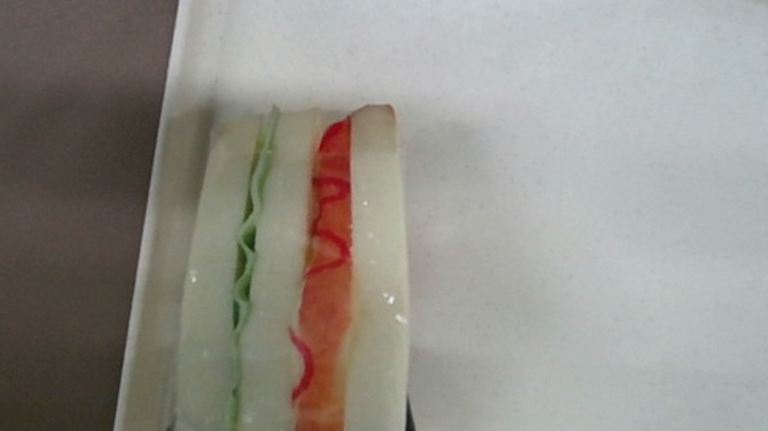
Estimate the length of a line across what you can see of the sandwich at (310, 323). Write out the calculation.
Actual size ≈ 4.5 cm
Edge pixels: (180, 323), (407, 323)
Size in the image = 407 − 180 = 227 px
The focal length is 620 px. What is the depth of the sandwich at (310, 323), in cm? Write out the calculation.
Distance = focal length × actual size ÷ size in the image = 620 × 4.5 ÷ 227 = 12.3 cm
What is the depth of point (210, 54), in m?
0.18
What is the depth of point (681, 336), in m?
0.19
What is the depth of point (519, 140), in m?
0.18
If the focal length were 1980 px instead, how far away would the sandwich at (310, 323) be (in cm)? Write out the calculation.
Distance = focal length × actual size ÷ size in the image = 1980 × 4.5 ÷ 227 = 39.3 cm
